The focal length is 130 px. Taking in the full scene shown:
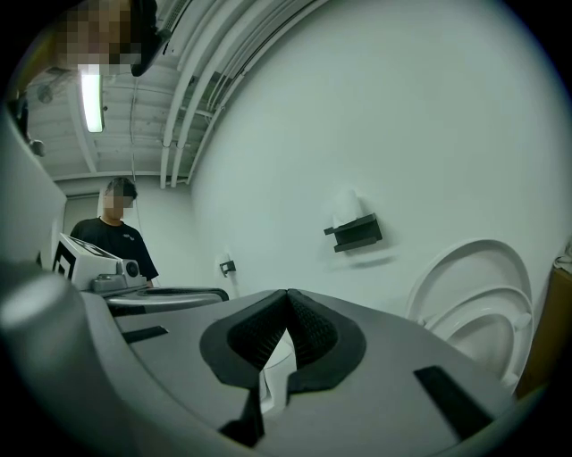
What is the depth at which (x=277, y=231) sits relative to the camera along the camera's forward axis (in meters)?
0.75

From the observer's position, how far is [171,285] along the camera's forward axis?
1457 millimetres

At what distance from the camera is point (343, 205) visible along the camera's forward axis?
0.42 m

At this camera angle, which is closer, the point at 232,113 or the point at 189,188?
the point at 232,113

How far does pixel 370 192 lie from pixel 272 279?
0.73 metres

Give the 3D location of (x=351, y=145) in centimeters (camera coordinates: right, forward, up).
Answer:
(24.8, 44.6, 30.4)

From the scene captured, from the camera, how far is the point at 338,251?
0.46 m

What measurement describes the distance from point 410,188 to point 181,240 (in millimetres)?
2467

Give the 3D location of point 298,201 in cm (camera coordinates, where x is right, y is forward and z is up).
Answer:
(5.7, 63.4, 11.4)

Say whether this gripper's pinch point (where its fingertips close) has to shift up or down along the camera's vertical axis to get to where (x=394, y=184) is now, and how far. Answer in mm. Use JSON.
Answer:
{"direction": "up", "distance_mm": 190}

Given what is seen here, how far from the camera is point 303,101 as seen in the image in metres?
0.54

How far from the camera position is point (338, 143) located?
18.79 inches

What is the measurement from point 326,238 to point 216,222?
1173 millimetres

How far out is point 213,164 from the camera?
4.202 feet

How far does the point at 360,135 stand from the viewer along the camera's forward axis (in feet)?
1.36

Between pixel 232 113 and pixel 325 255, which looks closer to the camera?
pixel 325 255

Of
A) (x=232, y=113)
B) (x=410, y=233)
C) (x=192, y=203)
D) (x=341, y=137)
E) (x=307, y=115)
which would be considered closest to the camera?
(x=410, y=233)

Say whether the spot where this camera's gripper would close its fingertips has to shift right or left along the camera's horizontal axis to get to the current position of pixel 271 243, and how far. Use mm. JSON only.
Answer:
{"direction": "left", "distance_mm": 86}

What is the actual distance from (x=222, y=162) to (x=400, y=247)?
1.42 meters

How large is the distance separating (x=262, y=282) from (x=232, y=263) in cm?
40.2

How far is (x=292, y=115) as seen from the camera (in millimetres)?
591

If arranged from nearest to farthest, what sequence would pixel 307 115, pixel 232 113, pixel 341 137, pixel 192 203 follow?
pixel 341 137, pixel 307 115, pixel 232 113, pixel 192 203

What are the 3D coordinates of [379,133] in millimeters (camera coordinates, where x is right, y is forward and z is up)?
(330, 371, 328)

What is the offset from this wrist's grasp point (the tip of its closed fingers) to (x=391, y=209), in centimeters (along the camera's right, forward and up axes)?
(36.1, 28.6, 10.7)

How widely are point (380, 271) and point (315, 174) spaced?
47.2 centimetres

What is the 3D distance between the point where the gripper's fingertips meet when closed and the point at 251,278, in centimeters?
98.3
